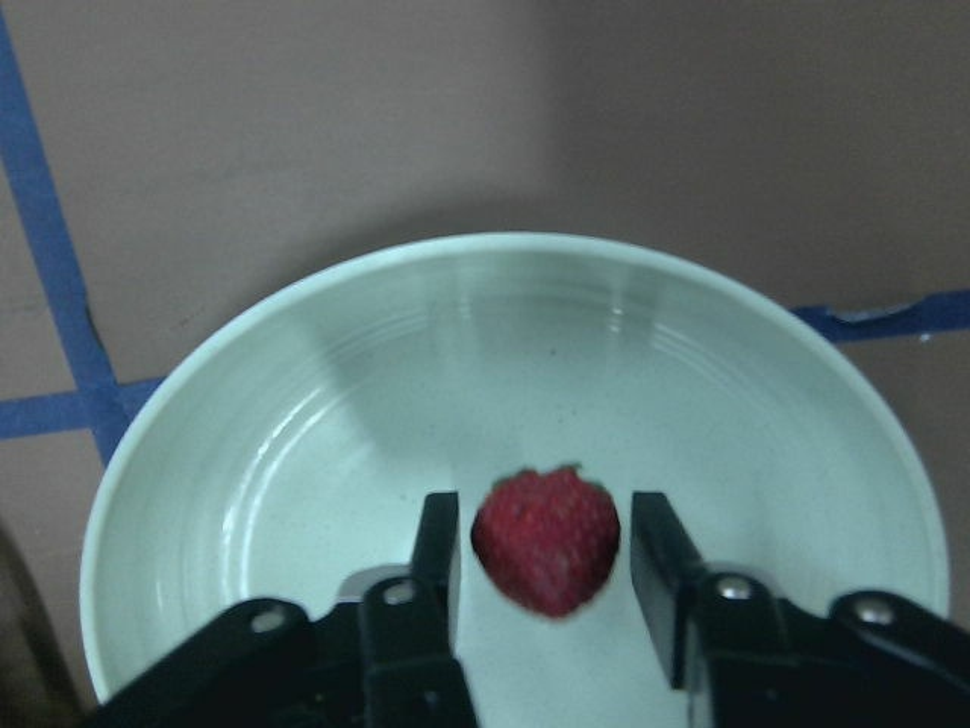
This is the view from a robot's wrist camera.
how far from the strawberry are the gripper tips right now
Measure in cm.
roughly 1.7 cm
